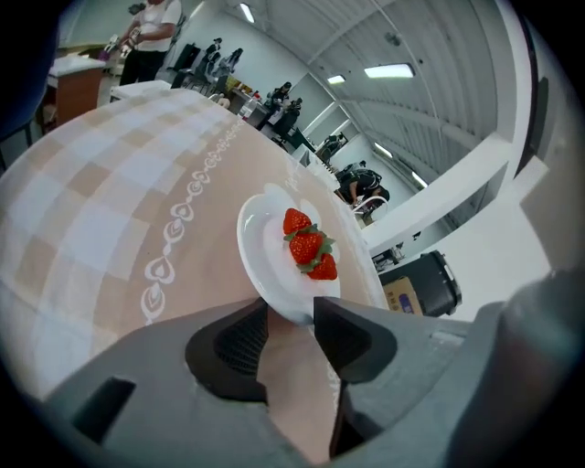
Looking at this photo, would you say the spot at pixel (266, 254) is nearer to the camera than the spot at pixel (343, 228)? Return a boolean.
True
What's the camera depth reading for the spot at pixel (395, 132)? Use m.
2.922
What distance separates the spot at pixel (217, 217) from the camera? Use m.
0.117
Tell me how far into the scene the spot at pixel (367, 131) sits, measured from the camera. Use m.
3.898
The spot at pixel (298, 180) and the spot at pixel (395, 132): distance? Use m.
4.775
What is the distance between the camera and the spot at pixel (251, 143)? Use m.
0.244
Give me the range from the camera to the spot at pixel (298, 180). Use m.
0.301
